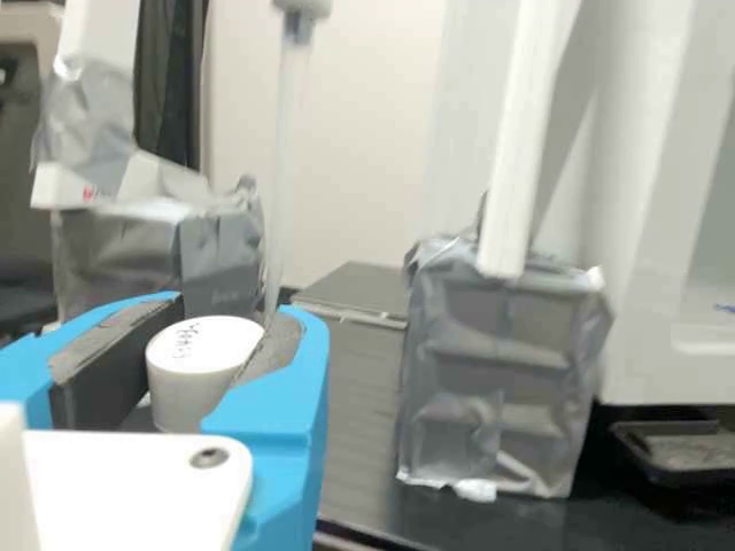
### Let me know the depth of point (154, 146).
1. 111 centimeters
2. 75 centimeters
1.

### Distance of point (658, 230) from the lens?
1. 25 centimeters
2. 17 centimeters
1.

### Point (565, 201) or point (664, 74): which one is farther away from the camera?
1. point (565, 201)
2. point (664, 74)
1.

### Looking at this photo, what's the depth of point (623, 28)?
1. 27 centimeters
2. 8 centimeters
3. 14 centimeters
1.

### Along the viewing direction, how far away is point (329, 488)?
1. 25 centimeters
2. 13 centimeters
1.

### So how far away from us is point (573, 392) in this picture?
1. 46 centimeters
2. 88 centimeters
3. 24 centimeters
3.

